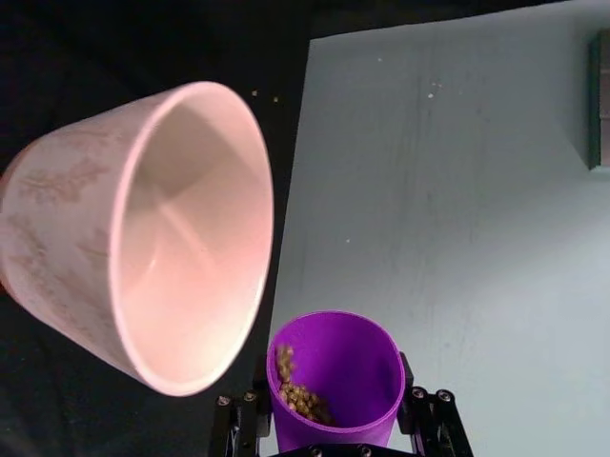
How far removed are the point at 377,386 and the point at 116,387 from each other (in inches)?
6.59

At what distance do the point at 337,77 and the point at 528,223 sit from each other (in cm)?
49.7

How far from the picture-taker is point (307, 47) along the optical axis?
0.507 m

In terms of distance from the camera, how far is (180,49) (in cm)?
25.7

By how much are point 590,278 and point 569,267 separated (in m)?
0.036

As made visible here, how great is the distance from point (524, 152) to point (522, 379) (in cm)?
41.7

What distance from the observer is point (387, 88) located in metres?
0.806

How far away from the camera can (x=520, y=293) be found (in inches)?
26.52

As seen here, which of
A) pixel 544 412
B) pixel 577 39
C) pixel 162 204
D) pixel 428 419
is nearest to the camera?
pixel 428 419

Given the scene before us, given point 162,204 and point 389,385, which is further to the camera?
point 162,204

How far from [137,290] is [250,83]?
0.227 meters

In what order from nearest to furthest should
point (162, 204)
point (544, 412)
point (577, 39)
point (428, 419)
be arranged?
point (428, 419)
point (162, 204)
point (544, 412)
point (577, 39)

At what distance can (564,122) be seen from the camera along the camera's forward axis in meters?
0.708

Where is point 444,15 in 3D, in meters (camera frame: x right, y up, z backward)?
(0.271, 0.414, -0.720)

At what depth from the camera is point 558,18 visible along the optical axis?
0.745 meters

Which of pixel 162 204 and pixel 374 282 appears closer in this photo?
pixel 162 204

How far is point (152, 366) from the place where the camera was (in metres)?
0.143

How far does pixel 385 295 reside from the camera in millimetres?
730

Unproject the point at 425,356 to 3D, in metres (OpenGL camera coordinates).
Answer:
(0.225, -0.237, -0.694)

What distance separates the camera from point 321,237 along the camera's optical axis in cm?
78.3

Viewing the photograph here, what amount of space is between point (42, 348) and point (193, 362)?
0.076m

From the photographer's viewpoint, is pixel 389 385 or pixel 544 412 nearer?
pixel 389 385

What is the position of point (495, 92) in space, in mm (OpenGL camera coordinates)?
(384, 275, -749)
